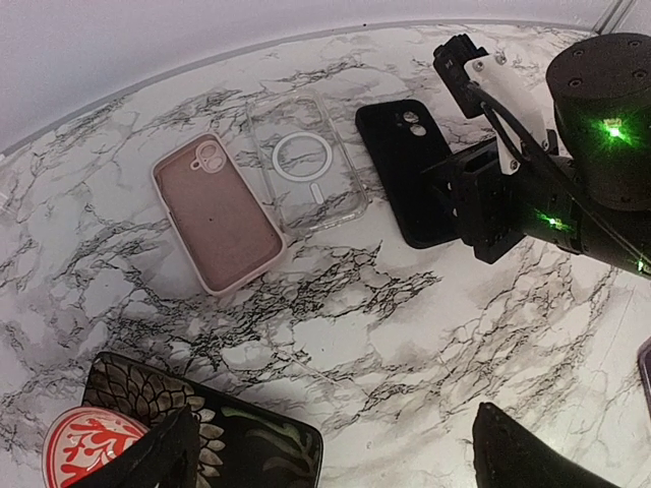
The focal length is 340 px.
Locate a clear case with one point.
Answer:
[304,168]

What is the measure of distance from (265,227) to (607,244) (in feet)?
0.805

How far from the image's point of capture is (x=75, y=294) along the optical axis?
260 millimetres

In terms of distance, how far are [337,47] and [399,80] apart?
9.0cm

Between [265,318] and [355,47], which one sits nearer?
[265,318]

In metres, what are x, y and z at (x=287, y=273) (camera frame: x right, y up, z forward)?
(-0.036, -0.018, 0.272)

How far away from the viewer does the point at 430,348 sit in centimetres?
25.4

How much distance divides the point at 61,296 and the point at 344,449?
292 millimetres

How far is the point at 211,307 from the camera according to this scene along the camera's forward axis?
261mm

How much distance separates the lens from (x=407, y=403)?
0.787ft

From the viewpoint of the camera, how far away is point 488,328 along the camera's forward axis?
25.9 centimetres

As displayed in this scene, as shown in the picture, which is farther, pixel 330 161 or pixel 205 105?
pixel 205 105

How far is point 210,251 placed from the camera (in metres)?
0.274

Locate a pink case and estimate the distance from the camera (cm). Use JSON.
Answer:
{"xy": [216, 212], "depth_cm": 28.5}

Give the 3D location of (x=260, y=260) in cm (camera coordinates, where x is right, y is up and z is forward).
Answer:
(-5.7, -0.8, 27.2)

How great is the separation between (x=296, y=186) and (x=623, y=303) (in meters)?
0.353

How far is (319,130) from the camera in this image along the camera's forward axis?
1.044 ft

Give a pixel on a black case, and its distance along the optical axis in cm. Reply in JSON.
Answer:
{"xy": [407, 172], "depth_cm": 29.8}

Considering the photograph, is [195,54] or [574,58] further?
[195,54]

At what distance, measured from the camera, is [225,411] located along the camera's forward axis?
21.8 centimetres
